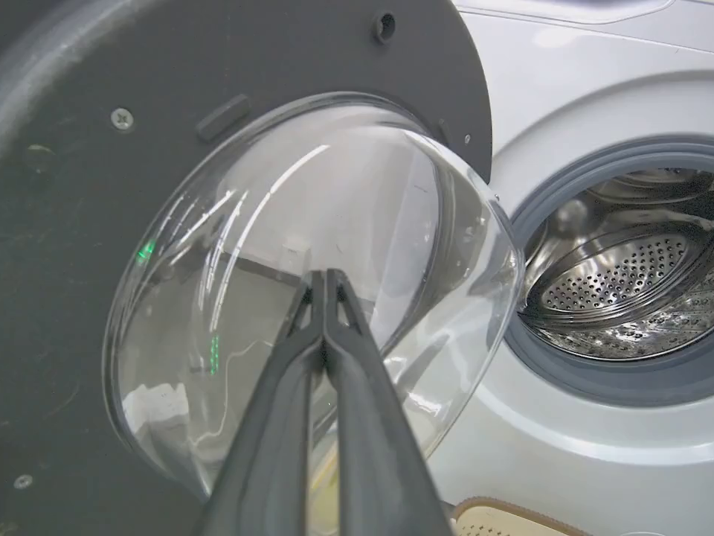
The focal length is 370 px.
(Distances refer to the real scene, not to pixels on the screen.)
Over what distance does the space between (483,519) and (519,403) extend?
0.16 m

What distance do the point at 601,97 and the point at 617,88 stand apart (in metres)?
0.01

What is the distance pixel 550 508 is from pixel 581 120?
0.56m

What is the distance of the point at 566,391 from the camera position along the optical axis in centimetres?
51.4

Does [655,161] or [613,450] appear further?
[613,450]

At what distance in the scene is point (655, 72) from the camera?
0.35 metres

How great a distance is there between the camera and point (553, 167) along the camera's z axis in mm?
425

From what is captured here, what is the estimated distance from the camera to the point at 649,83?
0.37 meters

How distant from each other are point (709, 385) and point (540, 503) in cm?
29.2

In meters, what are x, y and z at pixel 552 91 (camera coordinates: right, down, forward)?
(0.207, -0.187, 0.388)

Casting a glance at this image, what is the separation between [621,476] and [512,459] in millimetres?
141

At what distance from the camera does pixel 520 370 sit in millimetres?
525

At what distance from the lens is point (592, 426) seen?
0.52 meters

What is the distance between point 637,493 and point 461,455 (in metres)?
0.24

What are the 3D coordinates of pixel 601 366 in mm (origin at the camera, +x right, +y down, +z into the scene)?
(333, 135, 513)

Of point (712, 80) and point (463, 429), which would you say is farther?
point (463, 429)

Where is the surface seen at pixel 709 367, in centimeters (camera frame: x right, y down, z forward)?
(44.6, 12.6, 46.8)

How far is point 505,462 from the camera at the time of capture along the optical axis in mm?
570

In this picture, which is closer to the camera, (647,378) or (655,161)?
(655,161)

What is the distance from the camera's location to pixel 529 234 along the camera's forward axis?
450 mm

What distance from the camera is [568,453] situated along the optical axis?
52.5 centimetres
